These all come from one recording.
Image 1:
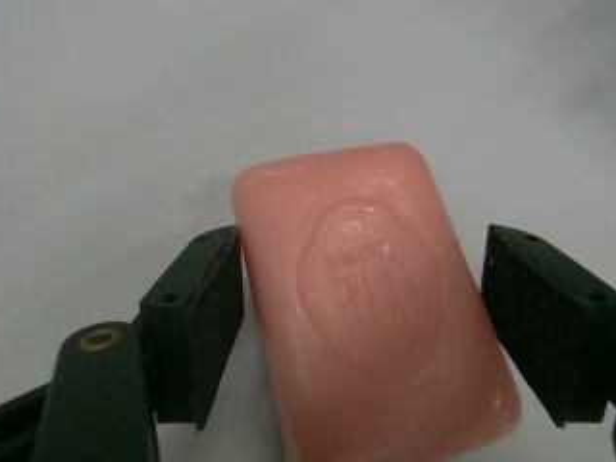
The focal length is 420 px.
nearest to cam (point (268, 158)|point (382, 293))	point (382, 293)
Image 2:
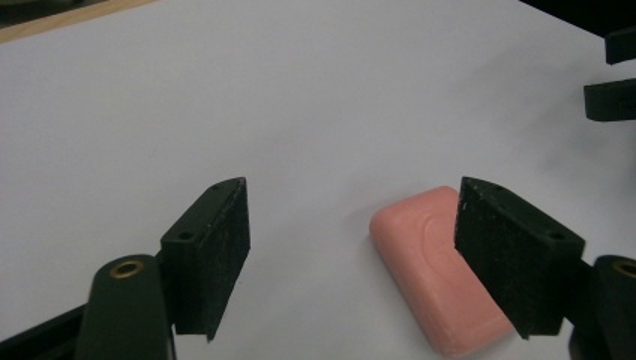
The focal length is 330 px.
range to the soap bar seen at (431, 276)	15.2 centimeters
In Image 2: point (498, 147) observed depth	23.5 centimeters
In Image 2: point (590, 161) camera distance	23.1 centimeters
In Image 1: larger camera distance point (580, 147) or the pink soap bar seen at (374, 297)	point (580, 147)
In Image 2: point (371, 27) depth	31.8 centimeters
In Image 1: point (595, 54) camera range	16.7 centimeters
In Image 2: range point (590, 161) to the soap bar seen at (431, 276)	17.2 centimeters
